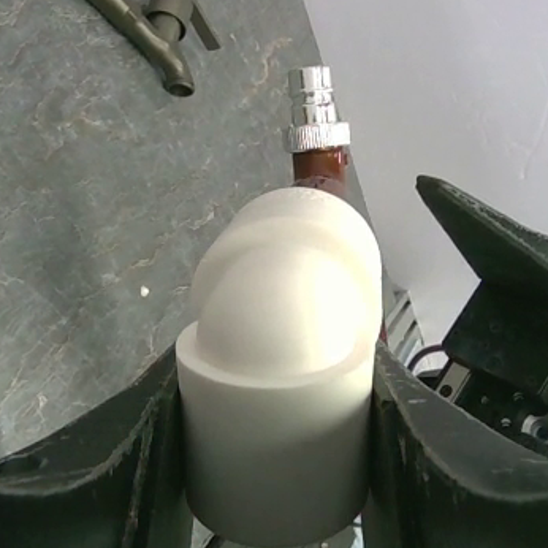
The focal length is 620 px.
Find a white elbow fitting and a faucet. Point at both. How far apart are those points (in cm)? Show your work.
White elbow fitting: at (274, 355), depth ≈ 9.8 cm
Faucet: at (156, 27), depth ≈ 40.7 cm
Gap in the image plane ≈ 19.1 cm
Depth gap = 40.7 - 9.8 = 30.9 cm
Straight-line distance = √(gap in the image plane² + depth gap²) = √(19.1² + 30.9²) = 36.3 cm
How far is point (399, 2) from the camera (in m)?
0.742
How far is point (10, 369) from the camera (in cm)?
26.9
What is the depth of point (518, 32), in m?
0.706
